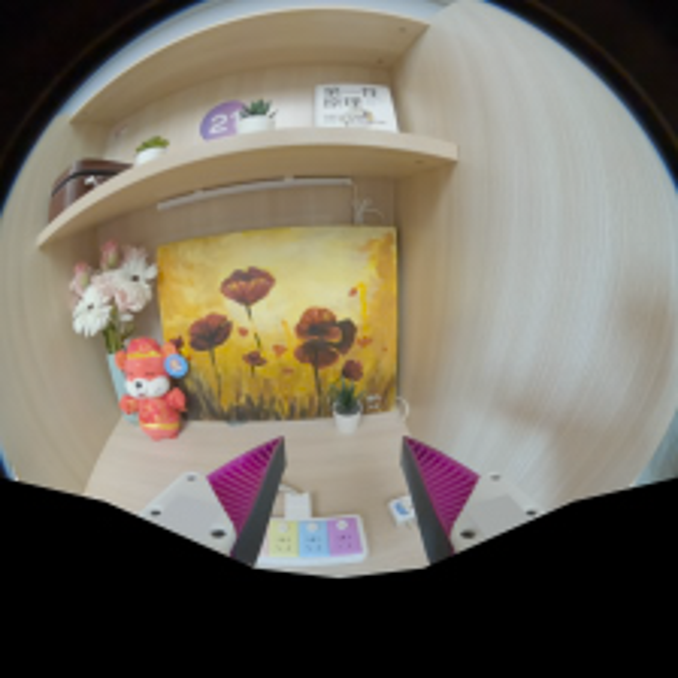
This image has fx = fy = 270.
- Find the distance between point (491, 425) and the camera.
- 255 mm.
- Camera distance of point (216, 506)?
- 75 mm.
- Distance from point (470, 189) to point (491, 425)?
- 276 mm.
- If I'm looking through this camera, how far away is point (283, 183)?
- 430 mm.
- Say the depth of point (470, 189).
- 247 mm.
